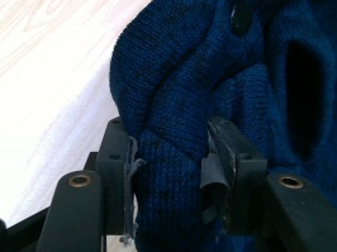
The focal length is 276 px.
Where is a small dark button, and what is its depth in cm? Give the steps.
Position in the image: (240, 14)
Opposite edges: (241, 1), (241, 36)
Apparent size = 36 - 1 = 35 px
Real size ~ 1.2 cm
Distance from the camera = focal length * real size / apparent size = 276 * 1.2 / 35 = 9.5 cm
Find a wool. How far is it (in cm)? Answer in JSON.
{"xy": [174, 181], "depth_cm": 8.5}
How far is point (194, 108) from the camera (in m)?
0.089
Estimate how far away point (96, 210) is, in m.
0.061
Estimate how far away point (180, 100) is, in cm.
8.9
